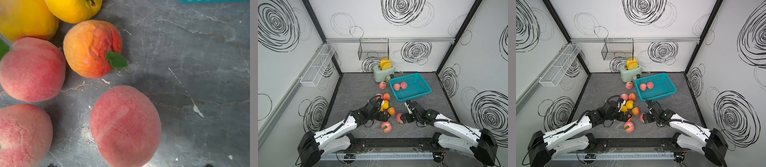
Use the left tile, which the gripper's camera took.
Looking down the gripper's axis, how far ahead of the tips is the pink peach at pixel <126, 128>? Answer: The pink peach at pixel <126, 128> is 33 mm ahead.
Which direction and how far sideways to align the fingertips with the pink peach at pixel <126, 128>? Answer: 4 mm to the left, roughly.
